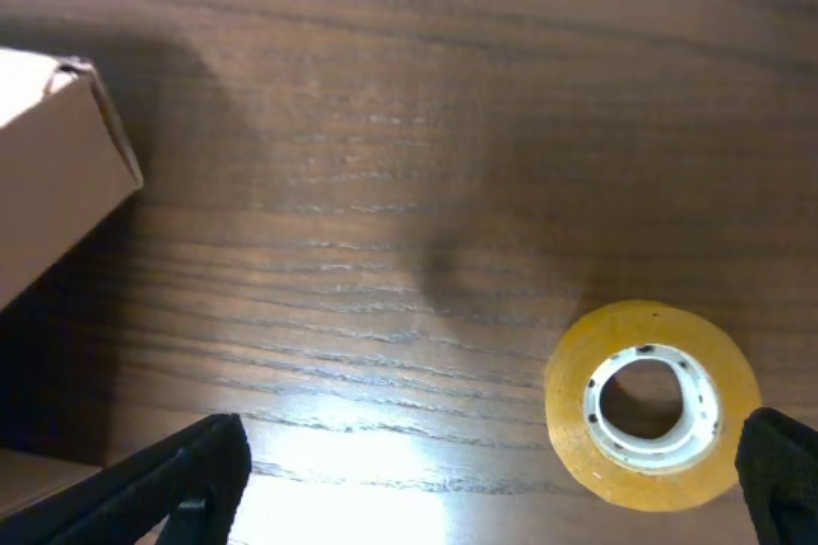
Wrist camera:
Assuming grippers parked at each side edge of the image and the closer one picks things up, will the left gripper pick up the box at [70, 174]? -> Yes
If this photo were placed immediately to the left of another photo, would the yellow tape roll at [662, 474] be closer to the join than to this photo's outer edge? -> Yes
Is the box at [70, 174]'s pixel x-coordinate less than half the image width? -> Yes
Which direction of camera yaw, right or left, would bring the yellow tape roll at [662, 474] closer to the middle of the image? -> Right
